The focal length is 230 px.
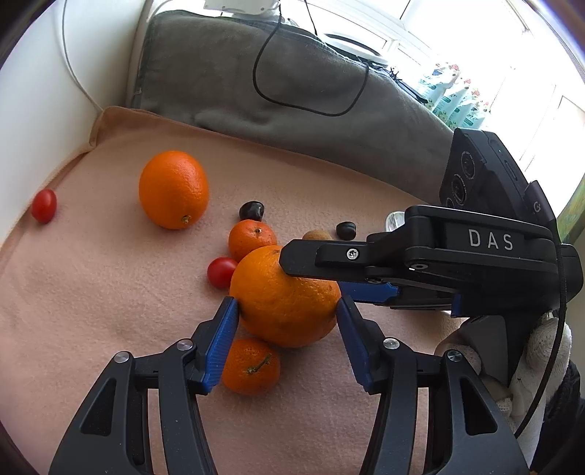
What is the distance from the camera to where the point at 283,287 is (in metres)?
0.112

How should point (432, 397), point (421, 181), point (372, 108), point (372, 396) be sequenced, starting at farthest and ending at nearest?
point (421, 181)
point (372, 108)
point (372, 396)
point (432, 397)

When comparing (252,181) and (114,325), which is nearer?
(114,325)

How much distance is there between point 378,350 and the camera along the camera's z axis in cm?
7.2

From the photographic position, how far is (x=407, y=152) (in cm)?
33.9

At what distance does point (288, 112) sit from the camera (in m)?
0.288

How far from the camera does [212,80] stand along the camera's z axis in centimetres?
24.7

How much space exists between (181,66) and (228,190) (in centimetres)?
21.5

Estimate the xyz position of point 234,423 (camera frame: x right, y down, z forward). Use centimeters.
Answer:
(-3.2, 10.7, 9.9)

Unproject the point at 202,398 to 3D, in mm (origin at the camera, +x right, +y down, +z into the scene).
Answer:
(-51, 92, 103)

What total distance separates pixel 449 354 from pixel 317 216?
21.9 cm

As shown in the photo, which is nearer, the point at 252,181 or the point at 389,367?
the point at 389,367

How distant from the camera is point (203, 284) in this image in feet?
0.518

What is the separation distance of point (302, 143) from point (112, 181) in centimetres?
26.4

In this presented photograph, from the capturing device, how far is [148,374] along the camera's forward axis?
0.059 meters

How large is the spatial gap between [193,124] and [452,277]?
1.178 feet

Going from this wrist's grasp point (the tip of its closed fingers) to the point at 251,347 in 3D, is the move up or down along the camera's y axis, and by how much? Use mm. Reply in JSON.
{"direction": "down", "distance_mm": 24}

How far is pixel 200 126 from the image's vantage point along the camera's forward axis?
291mm

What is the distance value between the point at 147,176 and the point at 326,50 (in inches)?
10.82

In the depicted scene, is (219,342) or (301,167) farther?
(301,167)

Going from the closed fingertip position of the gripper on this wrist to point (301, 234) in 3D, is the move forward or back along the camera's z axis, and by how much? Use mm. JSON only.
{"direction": "forward", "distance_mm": 105}

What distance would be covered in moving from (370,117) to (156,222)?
0.321 meters

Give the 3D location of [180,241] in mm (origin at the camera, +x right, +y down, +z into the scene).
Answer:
(-91, -1, 174)

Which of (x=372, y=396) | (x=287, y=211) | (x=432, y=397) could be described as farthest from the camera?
(x=287, y=211)

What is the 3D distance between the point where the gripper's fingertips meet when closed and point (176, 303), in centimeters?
7.8

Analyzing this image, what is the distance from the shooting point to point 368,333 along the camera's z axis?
8.3 cm

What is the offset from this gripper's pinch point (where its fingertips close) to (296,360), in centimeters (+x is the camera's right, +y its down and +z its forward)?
(0.6, 4.8, 1.2)
